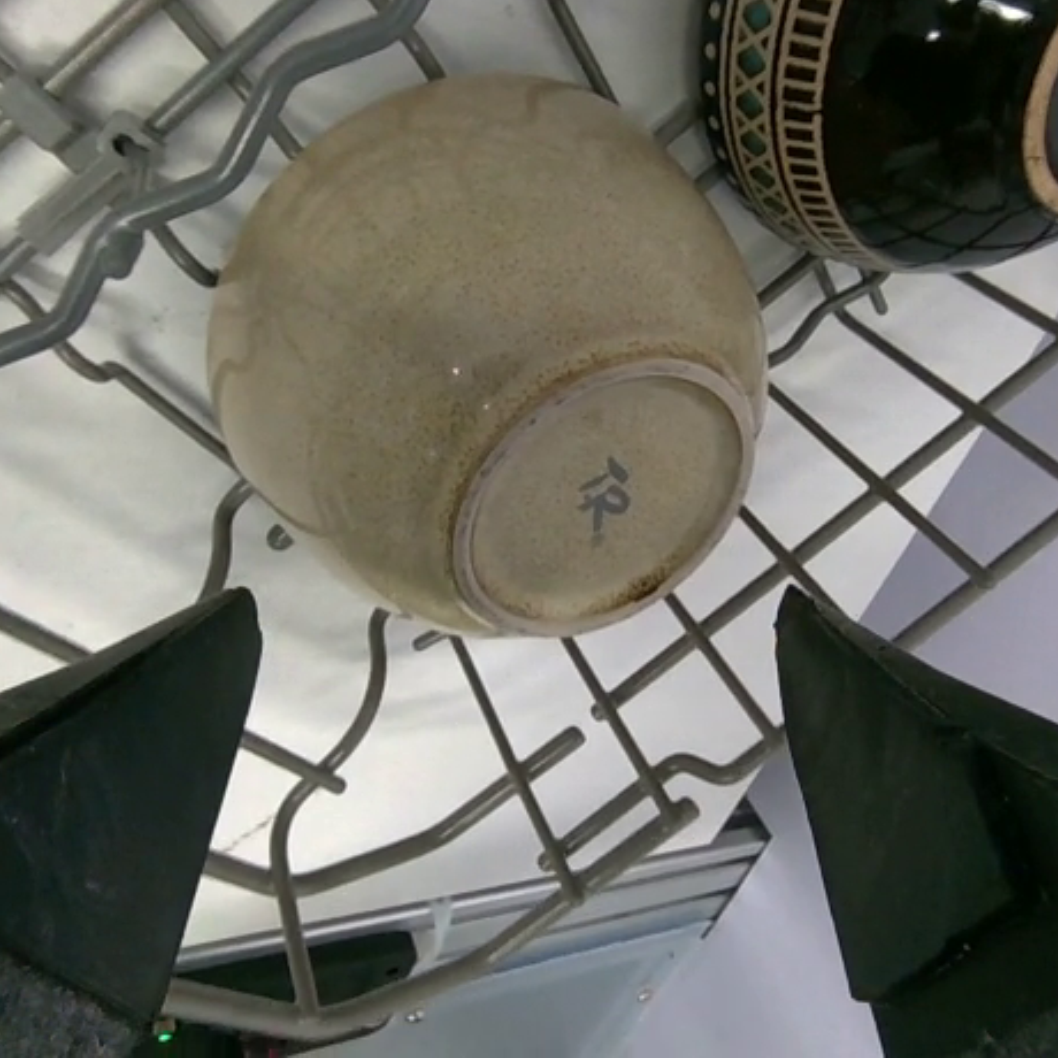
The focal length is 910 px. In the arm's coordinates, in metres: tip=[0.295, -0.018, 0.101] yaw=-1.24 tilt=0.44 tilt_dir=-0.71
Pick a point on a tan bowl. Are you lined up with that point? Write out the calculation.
Tan bowl: at (488, 346)
Spot straight below the gripper: (492, 574)
Offset right in the picture ≈ 0.004 m
Offset up in the picture ≈ 0.039 m
Picture right, in the arm's axes = (cos(yaw), sin(yaw)) = (cos(-1.24), sin(-1.24)) = (0.325, -0.946)
Picture up, in the arm's axes = (-sin(yaw), cos(yaw)) = (0.946, 0.325)
Move = offset right × picture right + offset up × picture up = 0.004 × (0.325, -0.946) + 0.039 × (0.946, 0.325) = (0.038, 0.009) m
New position = tip + move = (0.295, -0.018) + (0.038, 0.009) = (0.333, -0.009) m
Distance to move = √(0.038² + 0.009²) = 0.039 m
Lined up (within 0.02 m)? 0.039 ≥ 0.02, so no
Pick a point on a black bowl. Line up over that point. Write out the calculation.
Black bowl: at (918, 109)
Spot straight below the gripper: (492, 574)
Offset right in the picture ≈ 0.090 m
Offset up in the picture ≈ 0.063 m
Picture right, in the arm's axes = (cos(yaw), sin(yaw)) = (cos(-1.24), sin(-1.24)) = (0.325, -0.946)
Picture up, in the arm's axes = (-sin(yaw), cos(yaw)) = (0.946, 0.325)
Move = offset right × picture right + offset up × picture up = 0.090 × (0.325, -0.946) + 0.063 × (0.946, 0.325) = (0.089, -0.065) m
New position = tip + move = (0.295, -0.018) + (0.089, -0.065) = (0.384, -0.083) m
Distance to move = √(0.089² + (-0.065)²) = 0.110 m
Already lined up (within 0.02 m)? 0.110 ≥ 0.02, so no
